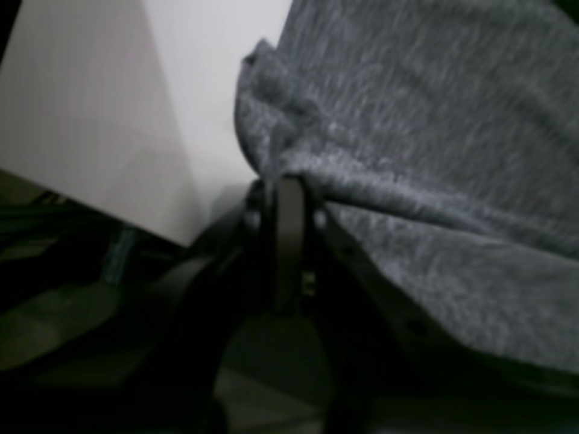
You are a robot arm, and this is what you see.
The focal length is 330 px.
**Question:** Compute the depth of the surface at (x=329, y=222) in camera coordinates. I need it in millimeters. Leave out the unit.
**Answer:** 98

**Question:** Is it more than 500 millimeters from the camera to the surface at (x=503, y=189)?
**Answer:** no

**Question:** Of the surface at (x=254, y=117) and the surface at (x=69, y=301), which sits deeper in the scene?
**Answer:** surface at (x=69, y=301)

